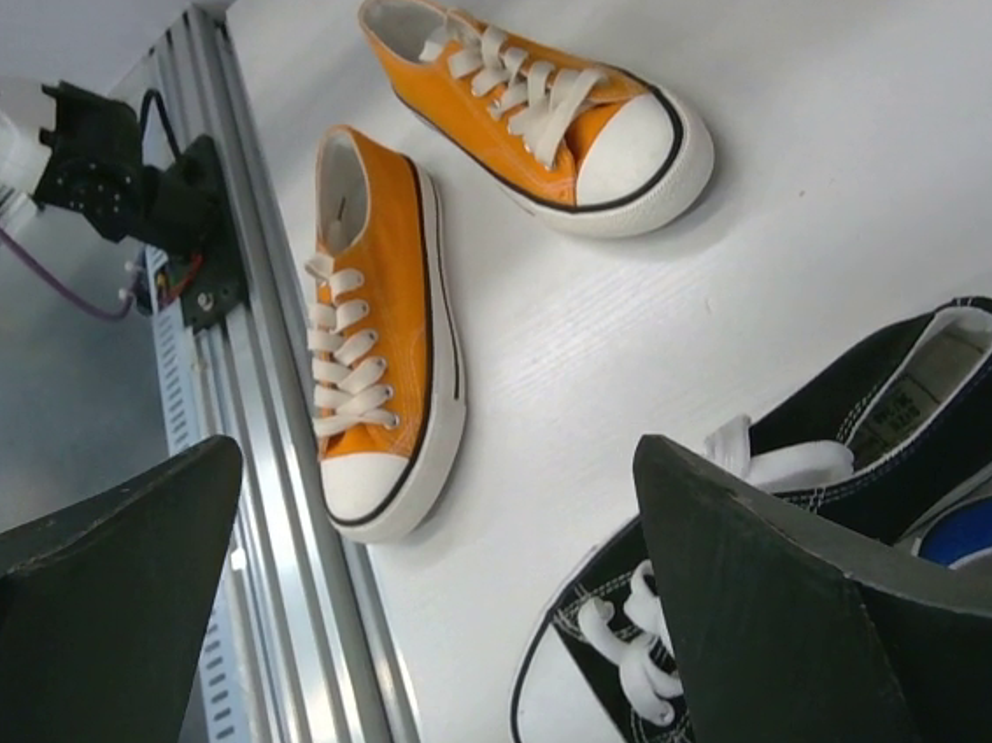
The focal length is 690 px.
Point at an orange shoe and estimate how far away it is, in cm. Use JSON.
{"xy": [589, 146], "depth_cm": 34.3}
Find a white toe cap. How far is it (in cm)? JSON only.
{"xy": [633, 146], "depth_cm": 32.9}
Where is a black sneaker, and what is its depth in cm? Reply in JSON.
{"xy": [929, 374], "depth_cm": 25.1}
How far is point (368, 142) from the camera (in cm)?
42.0
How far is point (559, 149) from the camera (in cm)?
35.1
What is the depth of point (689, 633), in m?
0.117
